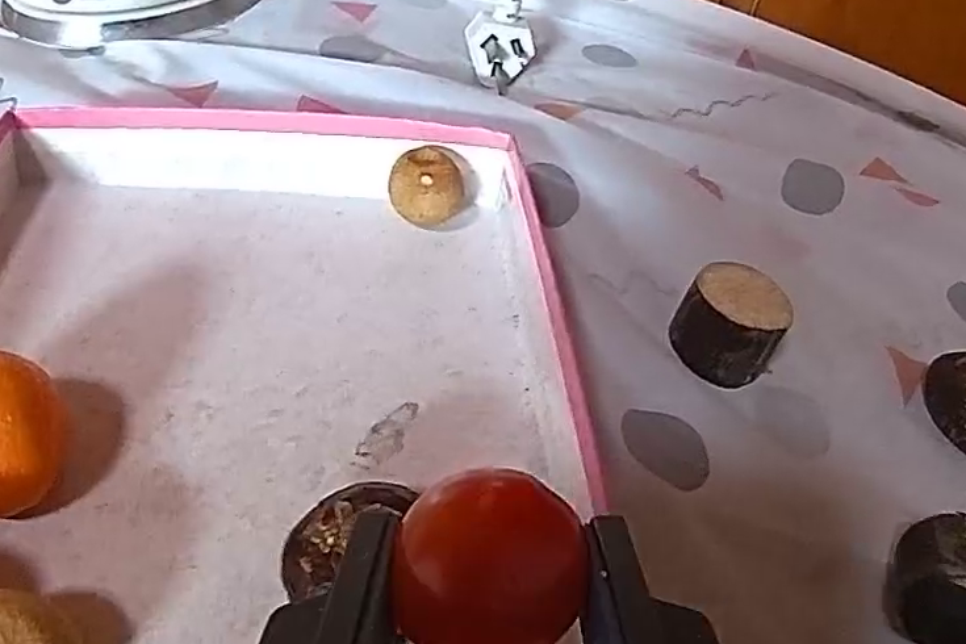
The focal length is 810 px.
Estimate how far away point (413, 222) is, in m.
0.273
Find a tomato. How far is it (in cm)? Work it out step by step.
Pixel: (488, 567)
Endpoints: (392, 571), (588, 571)
Apparent span = 588 - 392 = 196 px
Physical span ≈ 2.7 cm
Distance = focal length * physical span / apparent span = 810 * 2.7 / 196 = 11.2 cm
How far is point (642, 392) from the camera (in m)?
0.244
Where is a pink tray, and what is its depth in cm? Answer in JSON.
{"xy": [225, 293], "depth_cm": 23.8}
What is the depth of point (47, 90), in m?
0.294
